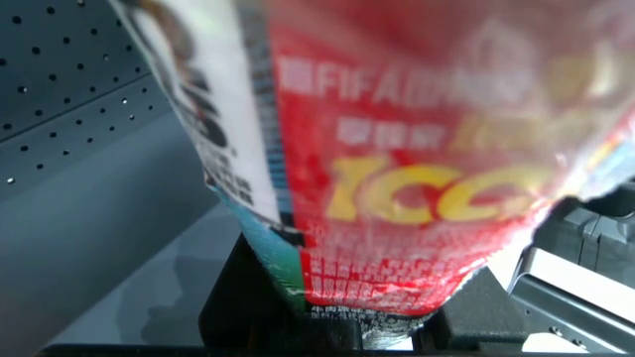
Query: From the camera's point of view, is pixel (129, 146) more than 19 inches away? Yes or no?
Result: no
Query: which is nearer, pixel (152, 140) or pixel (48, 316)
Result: pixel (48, 316)
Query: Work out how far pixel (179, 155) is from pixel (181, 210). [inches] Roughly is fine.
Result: 3
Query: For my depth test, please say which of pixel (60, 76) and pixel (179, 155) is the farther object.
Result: pixel (179, 155)
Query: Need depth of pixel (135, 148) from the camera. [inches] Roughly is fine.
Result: 14
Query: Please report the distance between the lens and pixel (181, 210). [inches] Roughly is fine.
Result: 13
